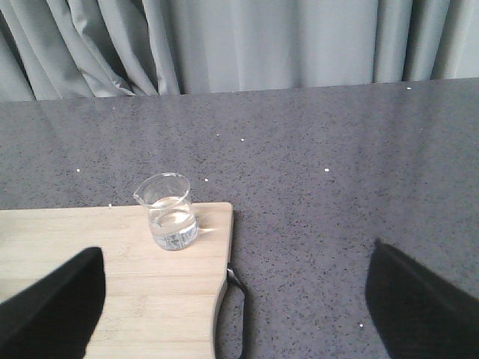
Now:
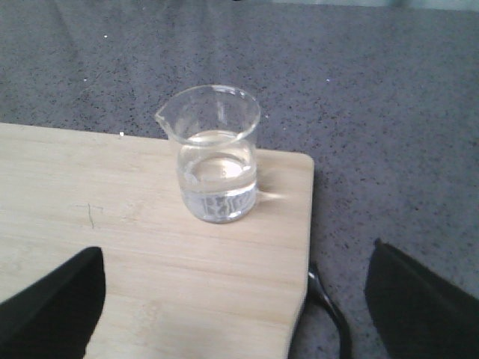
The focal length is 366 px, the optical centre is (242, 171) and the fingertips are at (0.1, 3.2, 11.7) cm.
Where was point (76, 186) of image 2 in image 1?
[87, 242]
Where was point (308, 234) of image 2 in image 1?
[228, 248]
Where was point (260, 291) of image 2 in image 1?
[200, 281]
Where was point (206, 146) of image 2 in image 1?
[163, 207]
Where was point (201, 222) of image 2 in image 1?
[166, 251]
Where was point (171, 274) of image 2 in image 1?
[151, 281]
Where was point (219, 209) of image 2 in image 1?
[175, 242]
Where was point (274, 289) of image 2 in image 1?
[208, 278]
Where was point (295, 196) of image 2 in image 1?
[220, 228]
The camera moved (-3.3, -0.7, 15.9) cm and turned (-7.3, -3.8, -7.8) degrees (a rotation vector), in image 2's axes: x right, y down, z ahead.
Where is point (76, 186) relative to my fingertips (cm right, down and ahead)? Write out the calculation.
Same point in image 1: (87, 242)
Lens distortion: small
Without the rotation = (87, 242) rotated by (7.3, 3.8, 7.8) degrees = (112, 174)
Disparity in x = 112 - 76 = 36 px
Pixels from centre = 112 - 242 = -130 px
Depth = (focal length * move right - pixels from centre * move ahead) / disparity = (366 * (-3.3) - (-130) * 15.9) / 36 = (-1207.8 - (-2067)) / 36 = 859.2 / 36 = 23.9 cm
Right of the camera = (x - centre x) * depth / focal length = (76 - 242) * 23.9 / 366 = -10.8 cm
Down from the camera = (y - centre y) * depth / focal length = (186 - 171) * 23.9 / 366 = 1.0 cm
From the fingertips = (right, down, depth) - fingertips = (-10.8, 1.0, 23.9) - (0.1, 3.2, 11.7) = (-10.9, -2.2, 12.2) cm
Between the fingers? no
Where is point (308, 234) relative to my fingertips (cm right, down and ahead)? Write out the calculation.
Same point in image 1: (228, 248)
Lens distortion: small
Without the rotation = (228, 248) rotated by (7.3, 3.8, 7.8) degrees = (245, 199)
Disparity in x = 245 - 308 = -63 px
Pixels from centre = 245 - 242 = 3 px
Depth = (focal length * move right - pixels from centre * move ahead) / disparity = (366 * (-3.3) - 3 * 15.9) / (-63) = (-1207.8 - 47.7) / (-63) = -1255.5 / (-63) = 19.9 cm
Right of the camera = (x - centre x) * depth / focal length = (308 - 242) * 19.9 / 366 = 3.6 cm
Down from the camera = (y - centre y) * depth / focal length = (234 - 171) * 19.9 / 366 = 3.4 cm
From the fingertips = (right, down, depth) - fingertips = (3.6, 3.4, 19.9) - (0.1, 3.2, 11.7) = (3.5, 0.2, 8.2) cm
Between the fingers? no
